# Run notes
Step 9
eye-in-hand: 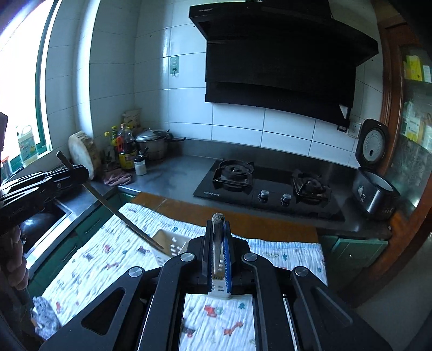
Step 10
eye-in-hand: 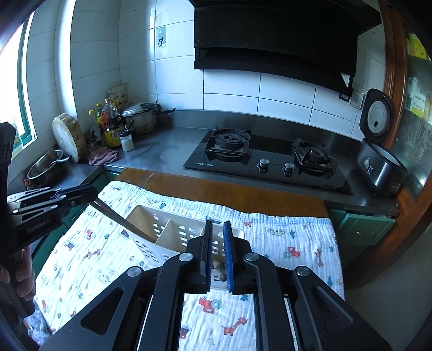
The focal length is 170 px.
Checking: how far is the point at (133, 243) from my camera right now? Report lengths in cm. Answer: 36.7 centimetres
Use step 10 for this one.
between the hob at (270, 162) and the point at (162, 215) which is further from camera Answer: The hob at (270, 162)
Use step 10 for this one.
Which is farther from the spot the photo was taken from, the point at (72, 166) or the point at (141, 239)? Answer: The point at (72, 166)
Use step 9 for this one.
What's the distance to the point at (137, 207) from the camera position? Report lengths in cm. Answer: 63.0 centimetres
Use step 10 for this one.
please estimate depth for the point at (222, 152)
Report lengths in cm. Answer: 74.3 centimetres
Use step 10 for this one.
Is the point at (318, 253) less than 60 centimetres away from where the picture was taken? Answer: Yes
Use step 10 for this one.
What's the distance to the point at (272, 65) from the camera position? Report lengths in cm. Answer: 65.4 centimetres
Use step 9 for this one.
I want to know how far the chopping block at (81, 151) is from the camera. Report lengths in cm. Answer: 69.5 centimetres
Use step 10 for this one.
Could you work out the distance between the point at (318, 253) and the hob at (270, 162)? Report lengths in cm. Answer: 46.0 centimetres
